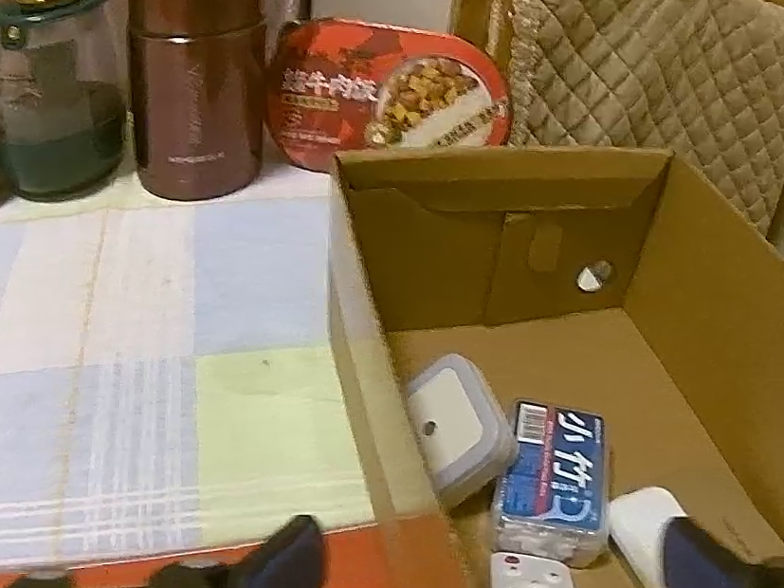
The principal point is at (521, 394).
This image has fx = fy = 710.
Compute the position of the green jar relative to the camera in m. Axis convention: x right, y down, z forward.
(-0.336, -0.200, 0.439)
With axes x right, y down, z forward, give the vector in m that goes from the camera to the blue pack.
(0.027, 0.061, 0.339)
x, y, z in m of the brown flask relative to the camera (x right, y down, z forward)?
(-0.221, -0.213, 0.459)
